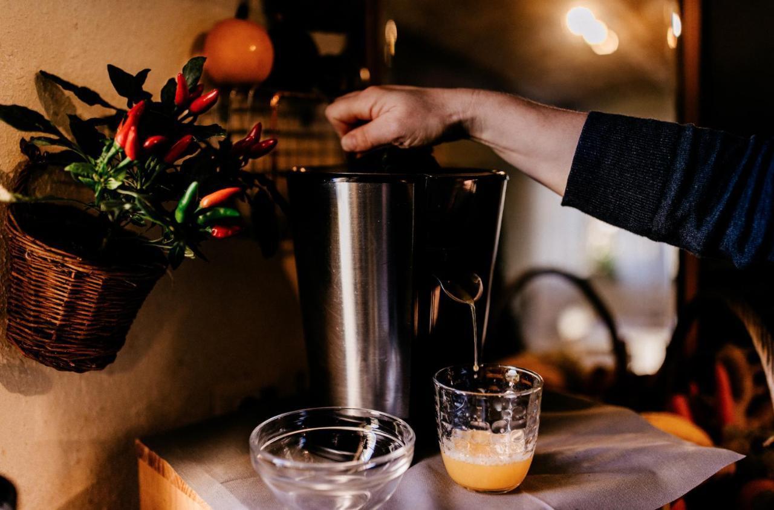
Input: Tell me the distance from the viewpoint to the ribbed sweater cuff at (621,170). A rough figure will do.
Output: 31 inches
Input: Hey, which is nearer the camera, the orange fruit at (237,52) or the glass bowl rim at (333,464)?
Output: the glass bowl rim
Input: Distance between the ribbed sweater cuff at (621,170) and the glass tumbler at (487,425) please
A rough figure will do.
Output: 10 inches
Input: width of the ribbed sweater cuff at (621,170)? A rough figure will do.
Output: 4 inches
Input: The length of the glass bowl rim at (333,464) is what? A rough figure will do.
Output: 5 inches
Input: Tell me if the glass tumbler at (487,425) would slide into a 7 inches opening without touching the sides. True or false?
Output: true
